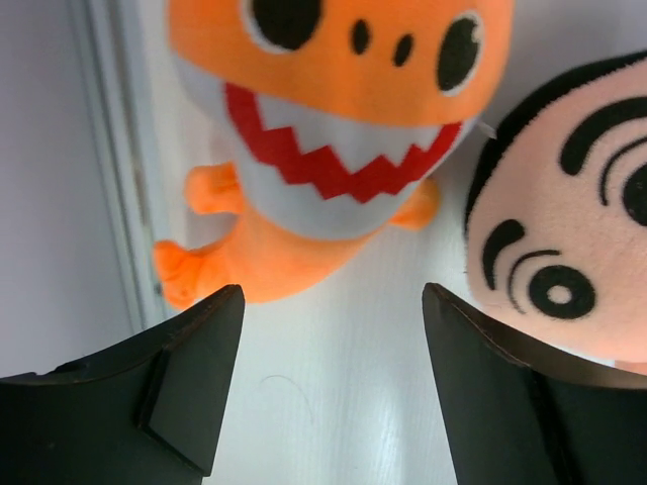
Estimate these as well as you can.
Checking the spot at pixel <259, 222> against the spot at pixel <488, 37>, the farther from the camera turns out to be the spot at pixel <259, 222>.
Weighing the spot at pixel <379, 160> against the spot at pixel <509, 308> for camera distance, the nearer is the spot at pixel <379, 160>.
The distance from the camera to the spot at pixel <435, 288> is 13.5cm.
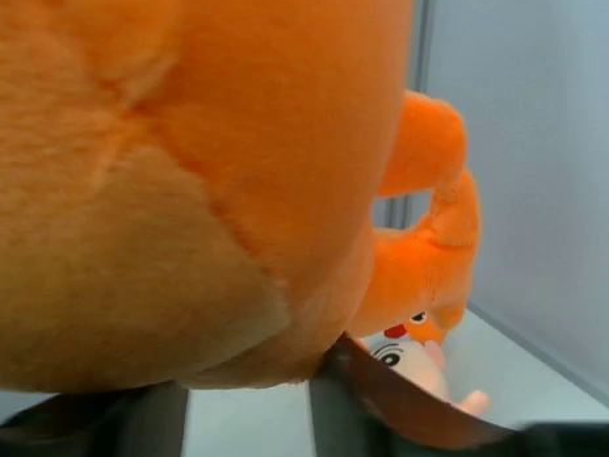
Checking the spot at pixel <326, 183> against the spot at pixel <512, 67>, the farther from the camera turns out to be the spot at pixel <512, 67>.
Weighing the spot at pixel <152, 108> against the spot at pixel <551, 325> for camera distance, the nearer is the spot at pixel <152, 108>.
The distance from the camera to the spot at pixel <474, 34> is 64.5cm.
